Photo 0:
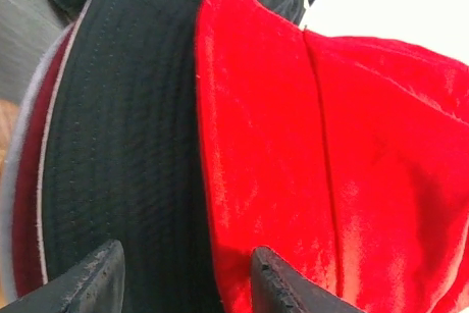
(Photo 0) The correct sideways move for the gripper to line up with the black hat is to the left.
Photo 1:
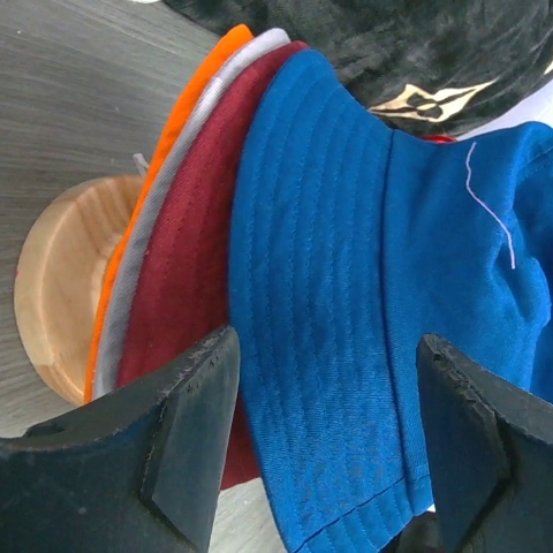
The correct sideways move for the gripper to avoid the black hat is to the left.
